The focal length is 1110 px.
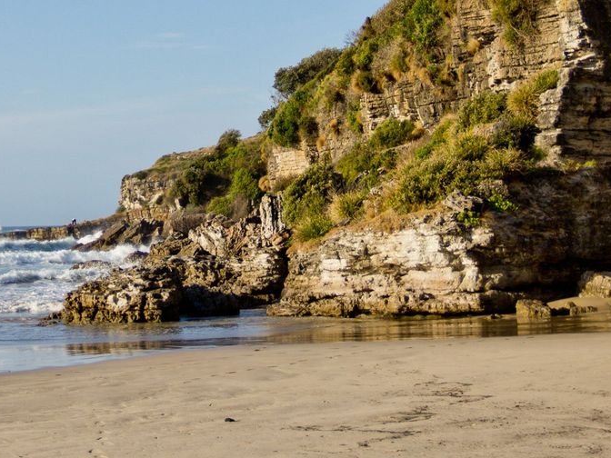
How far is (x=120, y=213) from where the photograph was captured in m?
67.1

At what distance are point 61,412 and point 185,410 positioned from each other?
937 millimetres

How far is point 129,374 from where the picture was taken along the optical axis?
33.4ft

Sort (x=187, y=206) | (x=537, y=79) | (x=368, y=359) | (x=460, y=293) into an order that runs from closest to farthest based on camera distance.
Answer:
(x=368, y=359) → (x=460, y=293) → (x=537, y=79) → (x=187, y=206)

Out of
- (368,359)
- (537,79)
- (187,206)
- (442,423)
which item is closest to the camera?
(442,423)

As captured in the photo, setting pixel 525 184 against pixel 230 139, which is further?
pixel 230 139

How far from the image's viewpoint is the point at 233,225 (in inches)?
1094

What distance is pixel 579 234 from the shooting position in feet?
55.7

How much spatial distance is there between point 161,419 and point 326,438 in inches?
53.7

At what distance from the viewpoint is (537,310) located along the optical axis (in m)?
15.4

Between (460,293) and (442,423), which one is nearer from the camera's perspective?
(442,423)

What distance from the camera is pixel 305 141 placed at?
35.0 m

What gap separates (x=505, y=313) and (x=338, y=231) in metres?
3.08

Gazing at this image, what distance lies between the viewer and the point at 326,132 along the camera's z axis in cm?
3265

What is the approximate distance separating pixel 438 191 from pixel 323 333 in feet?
11.7

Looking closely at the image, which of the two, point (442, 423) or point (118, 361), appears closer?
point (442, 423)

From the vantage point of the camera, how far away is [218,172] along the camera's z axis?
54.7m

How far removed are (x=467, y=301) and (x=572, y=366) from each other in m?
6.50

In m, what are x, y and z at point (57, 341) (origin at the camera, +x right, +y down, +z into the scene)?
(-3.39, 1.54, 14.89)

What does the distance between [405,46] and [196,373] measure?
16.9m

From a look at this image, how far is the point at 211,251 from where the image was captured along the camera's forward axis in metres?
26.6

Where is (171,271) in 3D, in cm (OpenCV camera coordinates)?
(-227, 72, 1863)

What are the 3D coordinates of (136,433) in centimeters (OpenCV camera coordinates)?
(-107, 130, 693)
